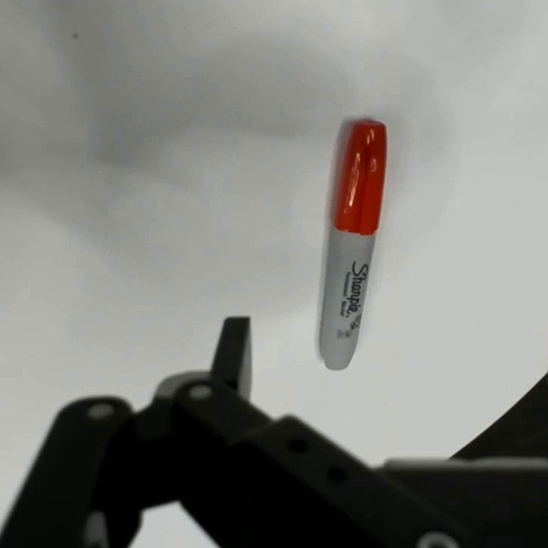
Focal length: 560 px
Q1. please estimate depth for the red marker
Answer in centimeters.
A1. about 24.9 centimeters

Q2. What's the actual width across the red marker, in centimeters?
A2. about 2.1 centimeters

